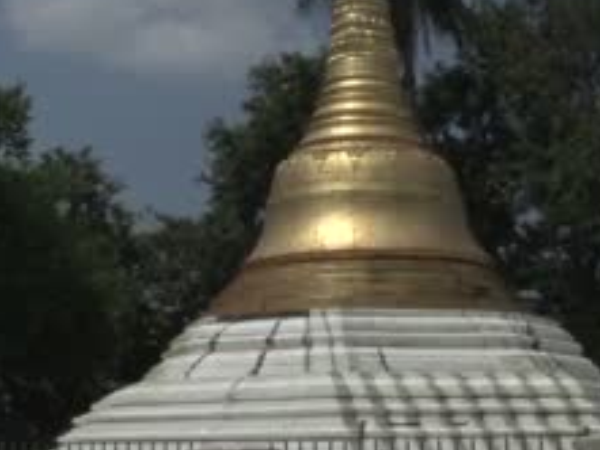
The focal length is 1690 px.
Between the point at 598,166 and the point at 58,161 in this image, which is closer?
the point at 598,166

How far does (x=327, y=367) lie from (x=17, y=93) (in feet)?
89.0

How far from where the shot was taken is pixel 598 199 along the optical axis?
3545cm

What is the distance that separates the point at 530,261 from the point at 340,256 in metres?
17.2

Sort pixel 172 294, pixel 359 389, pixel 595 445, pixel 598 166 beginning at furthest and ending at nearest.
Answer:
pixel 172 294 → pixel 598 166 → pixel 359 389 → pixel 595 445

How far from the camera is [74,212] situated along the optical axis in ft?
154

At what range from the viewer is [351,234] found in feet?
70.3

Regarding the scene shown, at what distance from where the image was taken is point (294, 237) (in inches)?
861

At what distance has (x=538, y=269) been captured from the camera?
37057 millimetres

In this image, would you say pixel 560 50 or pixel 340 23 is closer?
pixel 340 23

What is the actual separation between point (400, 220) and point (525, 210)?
16.4 metres

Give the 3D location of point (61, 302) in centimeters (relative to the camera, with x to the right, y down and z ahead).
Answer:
(-524, 169, 3740)

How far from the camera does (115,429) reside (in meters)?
19.5

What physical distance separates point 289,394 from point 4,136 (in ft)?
87.9

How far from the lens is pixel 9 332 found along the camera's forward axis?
36814mm

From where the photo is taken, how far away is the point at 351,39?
2348 cm

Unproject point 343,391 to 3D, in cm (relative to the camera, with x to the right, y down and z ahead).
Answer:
(47, 178, 1817)

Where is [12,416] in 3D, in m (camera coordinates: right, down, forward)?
(-6.71, 4.46, 39.83)

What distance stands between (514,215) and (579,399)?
64.1ft

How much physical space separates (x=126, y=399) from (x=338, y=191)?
13.1ft

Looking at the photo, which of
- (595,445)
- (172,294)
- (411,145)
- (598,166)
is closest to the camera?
(595,445)

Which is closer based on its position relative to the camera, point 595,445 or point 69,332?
point 595,445

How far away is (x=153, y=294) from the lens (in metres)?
44.9
